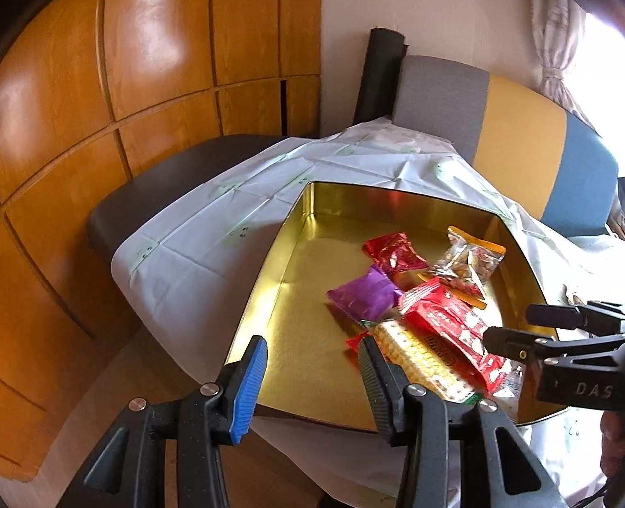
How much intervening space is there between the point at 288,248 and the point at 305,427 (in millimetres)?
178

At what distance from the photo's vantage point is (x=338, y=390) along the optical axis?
0.571 feet

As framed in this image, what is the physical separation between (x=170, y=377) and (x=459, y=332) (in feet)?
2.746

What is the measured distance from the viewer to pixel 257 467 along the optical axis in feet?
1.641

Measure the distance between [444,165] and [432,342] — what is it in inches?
17.66

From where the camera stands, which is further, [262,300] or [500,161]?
[500,161]

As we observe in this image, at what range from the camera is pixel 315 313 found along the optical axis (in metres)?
0.229

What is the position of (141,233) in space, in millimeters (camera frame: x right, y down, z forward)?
(-273, -38, 333)

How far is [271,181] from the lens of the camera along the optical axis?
17.16 inches

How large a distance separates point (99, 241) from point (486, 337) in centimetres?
59.1

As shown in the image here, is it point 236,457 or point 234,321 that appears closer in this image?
point 234,321

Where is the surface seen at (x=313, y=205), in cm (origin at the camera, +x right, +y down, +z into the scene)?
(0.2, -6.7, 33.8)

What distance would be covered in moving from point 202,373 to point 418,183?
0.449 metres

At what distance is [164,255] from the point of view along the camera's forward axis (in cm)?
29.4

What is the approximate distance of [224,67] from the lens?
2.209ft

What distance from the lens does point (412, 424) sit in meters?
0.057

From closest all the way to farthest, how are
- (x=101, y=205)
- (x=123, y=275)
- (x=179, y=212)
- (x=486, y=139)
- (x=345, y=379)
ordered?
(x=345, y=379)
(x=123, y=275)
(x=179, y=212)
(x=101, y=205)
(x=486, y=139)

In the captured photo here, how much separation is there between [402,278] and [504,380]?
14.3 cm

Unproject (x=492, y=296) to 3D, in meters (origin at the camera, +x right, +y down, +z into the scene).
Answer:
(0.211, 0.045, 0.235)

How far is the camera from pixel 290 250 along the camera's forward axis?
280 millimetres

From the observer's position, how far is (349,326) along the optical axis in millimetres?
218

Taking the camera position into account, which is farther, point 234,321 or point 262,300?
point 234,321

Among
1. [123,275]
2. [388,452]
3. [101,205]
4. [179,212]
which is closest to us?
[388,452]
